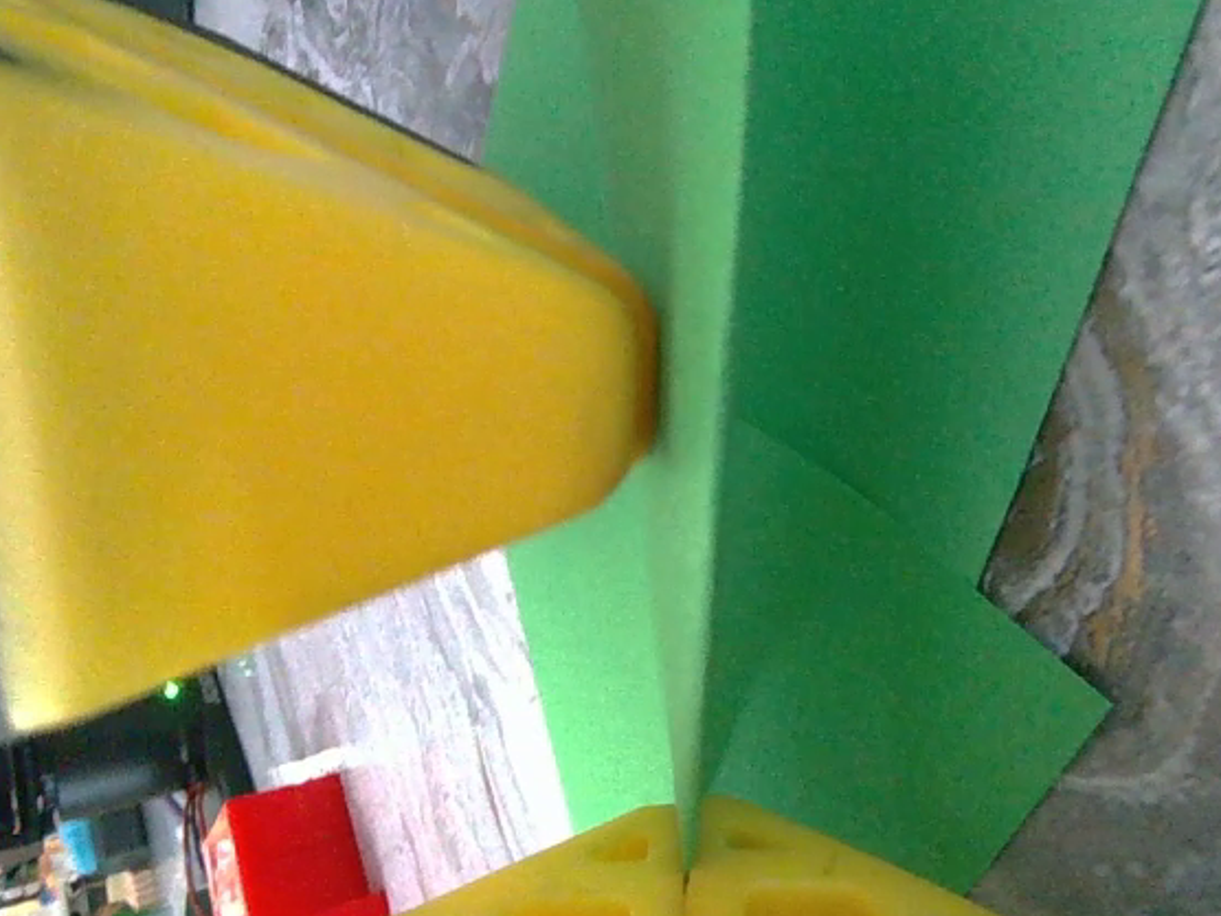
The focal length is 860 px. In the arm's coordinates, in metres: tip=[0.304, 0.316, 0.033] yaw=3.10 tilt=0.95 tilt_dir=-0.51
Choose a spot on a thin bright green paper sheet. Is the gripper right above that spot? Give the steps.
Thin bright green paper sheet: pixel (861, 194)
Spot straight below the gripper: (756, 818)
Gap right in the picture ~ 0.017 m
Gap up in the picture ~ 0.067 m
Picture right, in the arm's axes = (cos(yaw), sin(yaw)) = (cos(3.10), sin(3.10)) = (-0.999, 0.042)
Picture up, in the arm's axes = (-sin(yaw), cos(yaw)) = (-0.042, -0.999)
Move = gap right * picture right + gap up * picture up = 0.017 * (-0.999, 0.042) + 0.067 * (-0.042, -0.999) = (-0.020, -0.066) m
New position = tip + move = (0.304, 0.316) + (-0.020, -0.066) = (0.284, 0.250) m
Length of the move = sqrt((-0.020)**2 + (-0.066)**2) = 0.069 m
Lined up (within 0.02 m)? 0.069 >= 0.02, so no
